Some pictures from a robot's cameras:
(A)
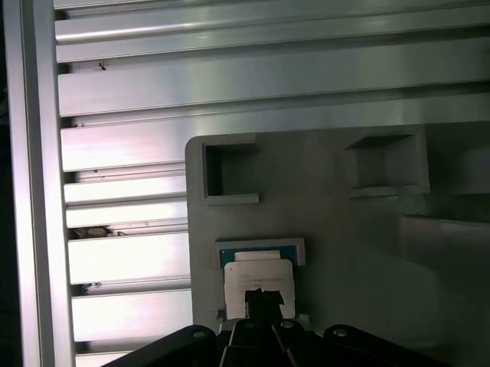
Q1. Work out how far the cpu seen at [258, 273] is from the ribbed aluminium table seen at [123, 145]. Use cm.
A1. 12.8 cm.

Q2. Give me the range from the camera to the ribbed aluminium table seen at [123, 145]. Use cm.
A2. 21.3 cm.

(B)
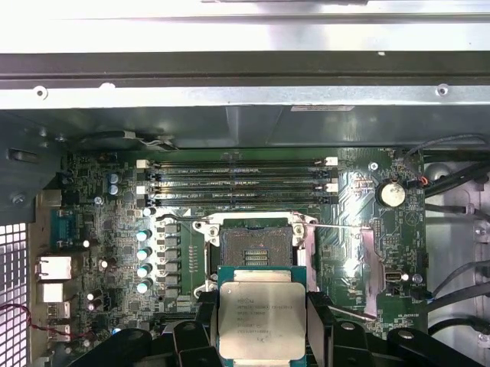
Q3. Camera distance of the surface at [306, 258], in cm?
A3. 24.3 cm.

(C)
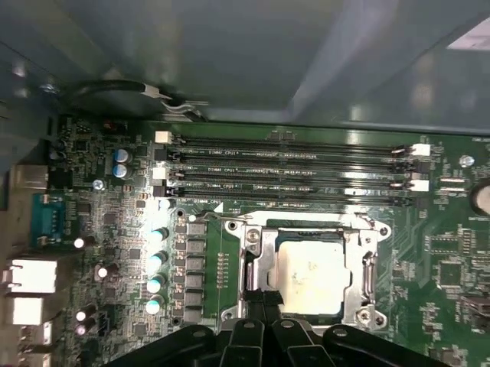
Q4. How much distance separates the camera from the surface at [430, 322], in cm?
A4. 19.2 cm.

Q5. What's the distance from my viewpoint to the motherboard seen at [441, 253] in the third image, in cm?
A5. 19.3 cm.

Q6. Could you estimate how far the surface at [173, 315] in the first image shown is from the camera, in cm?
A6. 20.8 cm.

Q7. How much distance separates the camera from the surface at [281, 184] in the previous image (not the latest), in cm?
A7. 25.1 cm.

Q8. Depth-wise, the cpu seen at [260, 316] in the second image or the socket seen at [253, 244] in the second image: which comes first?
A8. The cpu.

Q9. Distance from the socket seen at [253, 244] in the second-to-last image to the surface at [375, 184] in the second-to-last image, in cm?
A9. 11.5 cm.

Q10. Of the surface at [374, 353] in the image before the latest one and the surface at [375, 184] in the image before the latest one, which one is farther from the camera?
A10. The surface at [375, 184] in the image before the latest one.

